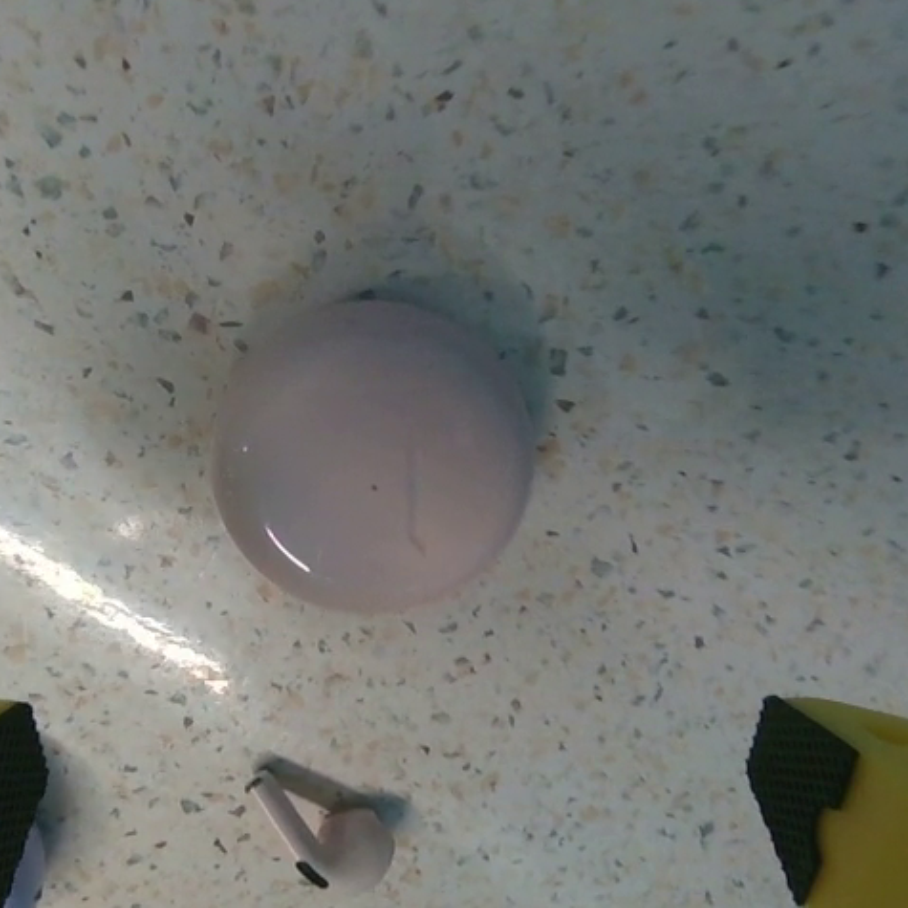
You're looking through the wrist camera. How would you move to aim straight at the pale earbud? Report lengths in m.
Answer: 0.013 m left, 0.061 m down.
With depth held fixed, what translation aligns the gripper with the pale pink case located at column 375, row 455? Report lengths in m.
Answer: 0.003 m left, 0.024 m up.
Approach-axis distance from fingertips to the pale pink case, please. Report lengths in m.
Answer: 0.030 m.
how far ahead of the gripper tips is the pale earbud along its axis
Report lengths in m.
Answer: 0.032 m.
